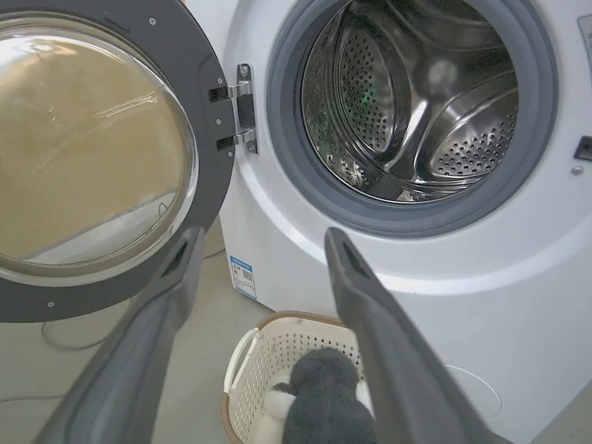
shallower of point [374, 375] and point [215, 420]:
point [374, 375]
more remote of point [511, 196] and point [13, 157]:
point [511, 196]
distance from camera to point [521, 328]:
38.7 cm
viewer distance to point [472, 189]:
37.9 cm
point [144, 142] range from camera:
35.0 cm
real distance point [521, 328] to point [511, 196]:
16.7 cm
